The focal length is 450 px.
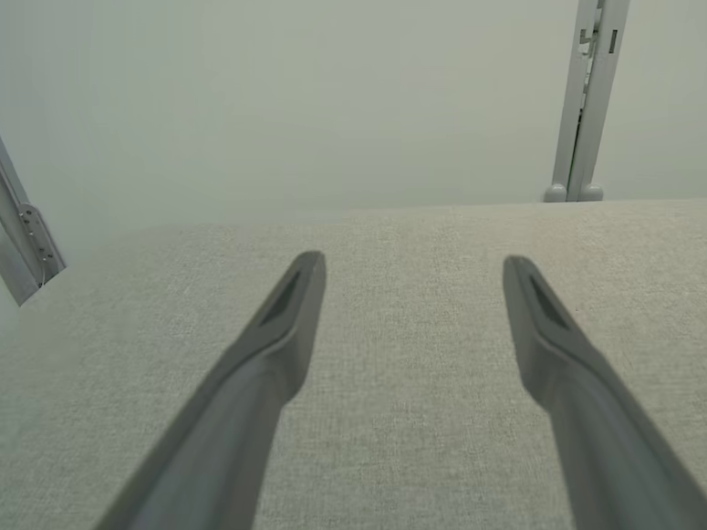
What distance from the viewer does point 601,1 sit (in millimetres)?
624

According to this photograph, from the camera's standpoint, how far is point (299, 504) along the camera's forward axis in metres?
0.21

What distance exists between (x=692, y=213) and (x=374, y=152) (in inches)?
19.99

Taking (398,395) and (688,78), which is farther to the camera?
(688,78)

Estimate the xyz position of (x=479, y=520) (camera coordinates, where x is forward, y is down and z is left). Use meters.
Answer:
(0.194, 0.113, -0.056)

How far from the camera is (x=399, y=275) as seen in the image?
0.34 meters

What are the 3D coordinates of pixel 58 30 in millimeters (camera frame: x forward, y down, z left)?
(711, -368, 460)

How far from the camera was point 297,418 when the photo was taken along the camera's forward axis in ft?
0.81

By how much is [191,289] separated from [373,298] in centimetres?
14.7

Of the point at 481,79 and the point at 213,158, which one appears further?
the point at 213,158

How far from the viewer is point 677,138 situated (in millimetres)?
718

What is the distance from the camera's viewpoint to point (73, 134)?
0.81 m

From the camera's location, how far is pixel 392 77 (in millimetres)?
711

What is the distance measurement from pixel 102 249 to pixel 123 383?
234mm

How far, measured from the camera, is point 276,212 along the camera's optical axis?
33.81 inches

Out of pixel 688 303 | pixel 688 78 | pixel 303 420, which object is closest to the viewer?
pixel 303 420

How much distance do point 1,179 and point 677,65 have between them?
1.20 meters

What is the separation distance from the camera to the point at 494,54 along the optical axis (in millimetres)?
678

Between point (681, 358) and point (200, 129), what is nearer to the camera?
point (681, 358)

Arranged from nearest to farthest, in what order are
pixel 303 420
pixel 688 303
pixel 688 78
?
pixel 303 420, pixel 688 303, pixel 688 78

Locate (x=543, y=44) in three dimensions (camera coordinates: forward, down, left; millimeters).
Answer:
(663, -352, -301)

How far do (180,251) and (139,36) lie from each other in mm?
479

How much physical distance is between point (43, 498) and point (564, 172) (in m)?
0.82
